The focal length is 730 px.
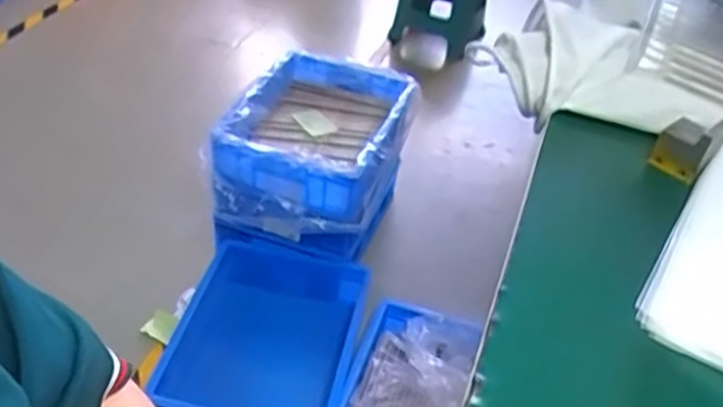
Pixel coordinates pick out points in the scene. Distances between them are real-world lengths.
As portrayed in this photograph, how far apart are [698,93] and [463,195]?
1040 millimetres

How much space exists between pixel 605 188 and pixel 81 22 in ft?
5.83

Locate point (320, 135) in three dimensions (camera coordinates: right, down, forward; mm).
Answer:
(-80, -132, 1416)

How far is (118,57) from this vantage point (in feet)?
6.88

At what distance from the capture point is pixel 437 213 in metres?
1.71

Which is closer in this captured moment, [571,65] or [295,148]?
[571,65]

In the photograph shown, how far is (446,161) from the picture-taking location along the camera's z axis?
5.980ft

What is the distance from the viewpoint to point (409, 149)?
1854 millimetres

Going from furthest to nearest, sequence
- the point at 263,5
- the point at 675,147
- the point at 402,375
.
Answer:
the point at 263,5, the point at 402,375, the point at 675,147

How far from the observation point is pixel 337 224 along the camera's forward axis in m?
1.30

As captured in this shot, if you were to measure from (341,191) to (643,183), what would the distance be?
68.3 centimetres

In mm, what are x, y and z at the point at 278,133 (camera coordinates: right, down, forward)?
(-158, -134, 1402)

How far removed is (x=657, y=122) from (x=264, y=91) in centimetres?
90.3

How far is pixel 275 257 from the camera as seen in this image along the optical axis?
141.6 cm

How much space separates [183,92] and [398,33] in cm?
64.2

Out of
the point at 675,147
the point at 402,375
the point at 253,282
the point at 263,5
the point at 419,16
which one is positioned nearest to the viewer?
the point at 675,147

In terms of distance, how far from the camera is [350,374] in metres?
1.23

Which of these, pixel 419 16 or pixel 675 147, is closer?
pixel 675 147

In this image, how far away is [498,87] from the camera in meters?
1.89

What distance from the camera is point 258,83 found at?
1399 mm

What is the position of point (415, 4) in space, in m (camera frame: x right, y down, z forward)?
(0.148, -0.550, 2.024)

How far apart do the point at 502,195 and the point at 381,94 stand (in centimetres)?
37.4

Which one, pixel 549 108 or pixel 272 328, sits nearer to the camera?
pixel 549 108
